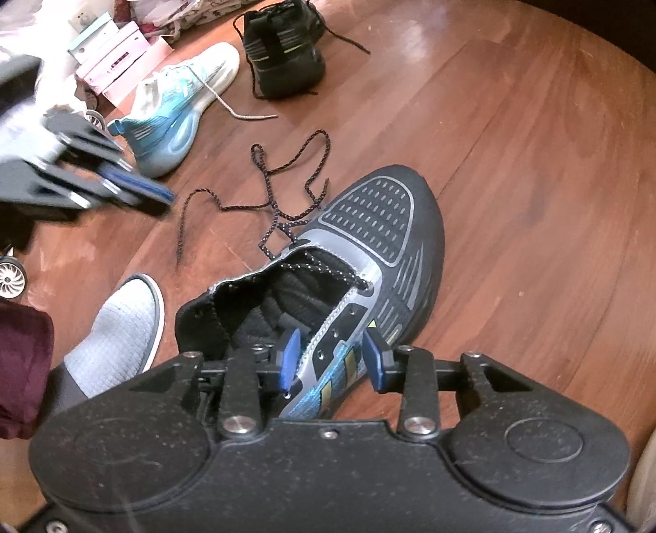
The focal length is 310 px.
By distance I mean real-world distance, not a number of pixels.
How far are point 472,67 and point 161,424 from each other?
0.422m

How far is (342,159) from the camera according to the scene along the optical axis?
29.3 centimetres

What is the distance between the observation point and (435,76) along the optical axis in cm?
29.9

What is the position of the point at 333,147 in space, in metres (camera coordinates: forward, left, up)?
(0.301, -0.004, 0.121)

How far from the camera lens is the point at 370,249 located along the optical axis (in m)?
0.187

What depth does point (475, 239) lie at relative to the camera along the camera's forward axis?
22.7cm

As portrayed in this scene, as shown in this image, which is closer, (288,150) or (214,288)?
(214,288)

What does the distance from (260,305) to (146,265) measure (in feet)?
0.761

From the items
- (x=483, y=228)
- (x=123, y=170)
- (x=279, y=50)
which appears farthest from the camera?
(x=279, y=50)

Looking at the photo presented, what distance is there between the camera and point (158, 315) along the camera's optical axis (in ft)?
0.952

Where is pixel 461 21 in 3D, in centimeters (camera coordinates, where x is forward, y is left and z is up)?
(32.9, -20.6, 37.9)

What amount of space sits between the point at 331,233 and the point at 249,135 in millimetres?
234

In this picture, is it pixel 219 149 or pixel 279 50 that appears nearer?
pixel 279 50

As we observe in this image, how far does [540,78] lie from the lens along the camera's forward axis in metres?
0.257

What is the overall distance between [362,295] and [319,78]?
0.308 m

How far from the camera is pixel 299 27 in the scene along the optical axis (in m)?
0.288

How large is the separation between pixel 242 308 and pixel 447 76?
336 millimetres

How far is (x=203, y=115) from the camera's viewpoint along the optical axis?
0.403m

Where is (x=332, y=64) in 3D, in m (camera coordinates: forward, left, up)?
(0.357, -0.004, 0.278)

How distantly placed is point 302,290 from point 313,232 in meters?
0.040

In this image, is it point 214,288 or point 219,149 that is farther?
point 219,149

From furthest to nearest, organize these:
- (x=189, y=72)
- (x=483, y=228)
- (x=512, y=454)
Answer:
(x=189, y=72), (x=483, y=228), (x=512, y=454)

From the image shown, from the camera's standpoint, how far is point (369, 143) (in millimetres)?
290
